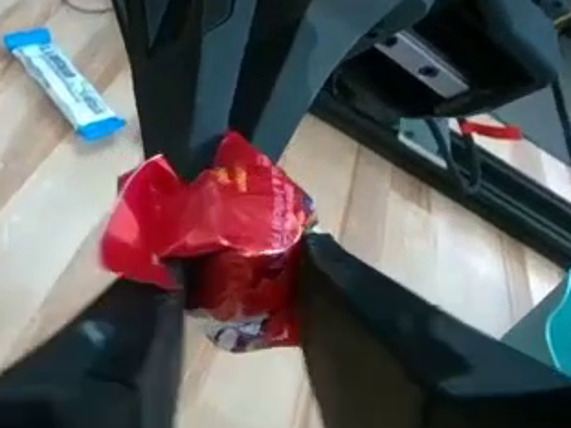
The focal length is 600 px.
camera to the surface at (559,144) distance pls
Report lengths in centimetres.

Roughly 298.9 cm.

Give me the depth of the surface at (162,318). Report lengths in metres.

Approximately 0.074 m.

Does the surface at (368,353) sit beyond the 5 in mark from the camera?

no

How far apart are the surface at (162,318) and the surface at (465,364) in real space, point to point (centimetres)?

It's about 3.4 cm.

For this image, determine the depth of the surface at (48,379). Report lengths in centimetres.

Somewhere near 5.6 cm.

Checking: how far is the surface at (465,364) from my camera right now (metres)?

Around 0.067 m.

